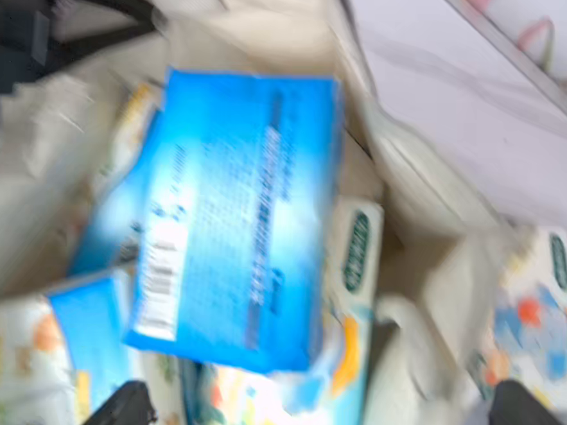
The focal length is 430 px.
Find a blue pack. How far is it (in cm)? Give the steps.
Location: (245, 158)
Edge pixels: (145, 210), (324, 229)
Apparent size = sqrt((324 - 145)^2 + (229 - 210)^2) = 180 px
Real size: about 9.0 cm
Distance from the camera = focal length * real size / apparent size = 430 * 9.0 / 180 = 21.5 cm
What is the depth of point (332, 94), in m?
0.221
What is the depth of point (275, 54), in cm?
26.0
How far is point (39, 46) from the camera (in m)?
0.196
